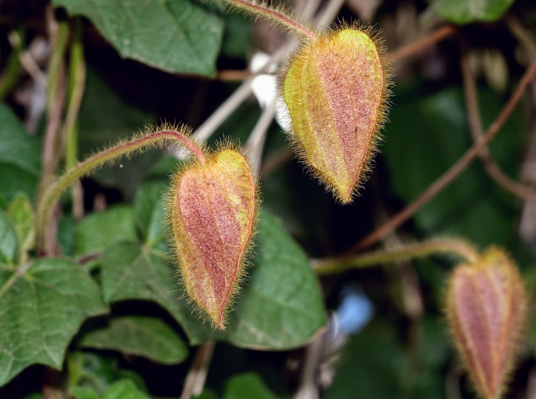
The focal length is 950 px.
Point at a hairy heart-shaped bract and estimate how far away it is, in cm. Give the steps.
Position in the image: (213, 227)
Endpoints: (213, 323), (220, 149)
Apparent size = √((220 - 213)² + (323 - 149)²) = 174 px
True size ≈ 1.9 cm
Distance from the camera = focal length × true size / apparent size = 950 × 1.9 / 174 = 10.4 cm
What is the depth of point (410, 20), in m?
0.170
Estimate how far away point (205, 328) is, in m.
0.113
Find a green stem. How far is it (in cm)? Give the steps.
Position in the image: (396, 256)
Endpoints: (312, 267), (472, 246)
Apparent size = √((472 - 312)² + (267 - 246)²) = 161 px
True size ≈ 2.4 cm
Distance from the camera = focal length × true size / apparent size = 950 × 2.4 / 161 = 14.2 cm
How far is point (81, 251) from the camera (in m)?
0.125
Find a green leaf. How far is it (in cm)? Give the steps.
Position in the image: (259, 299)
Endpoints: (103, 275), (322, 304)
Apparent size = √((322 - 103)² + (304 - 275)²) = 221 px
True size ≈ 2.8 cm
Distance from the camera = focal length × true size / apparent size = 950 × 2.8 / 221 = 12.0 cm
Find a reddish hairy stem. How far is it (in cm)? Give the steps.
Position in the image: (96, 163)
Endpoints: (37, 211), (184, 127)
Apparent size = √((184 - 37)² + (211 - 127)²) = 169 px
True size ≈ 1.9 cm
Distance from the camera = focal length × true size / apparent size = 950 × 1.9 / 169 = 10.7 cm
